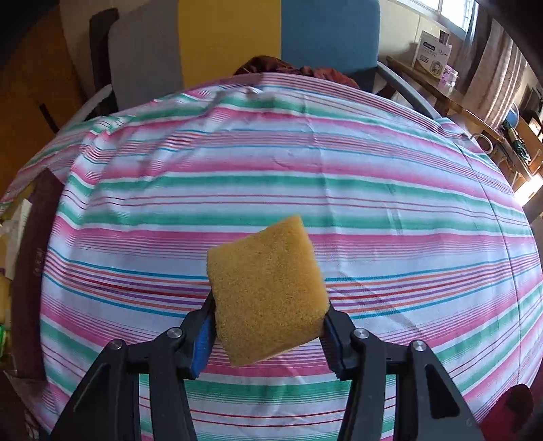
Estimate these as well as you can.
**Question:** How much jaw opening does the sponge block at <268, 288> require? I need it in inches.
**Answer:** Probably around 2.0 inches.

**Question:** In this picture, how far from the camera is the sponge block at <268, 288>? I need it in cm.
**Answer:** About 9.2 centimetres.

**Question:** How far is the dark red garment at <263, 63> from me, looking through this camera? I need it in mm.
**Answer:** 390 millimetres, roughly.

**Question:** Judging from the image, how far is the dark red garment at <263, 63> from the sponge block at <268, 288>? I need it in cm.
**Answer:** They're about 54.7 centimetres apart.

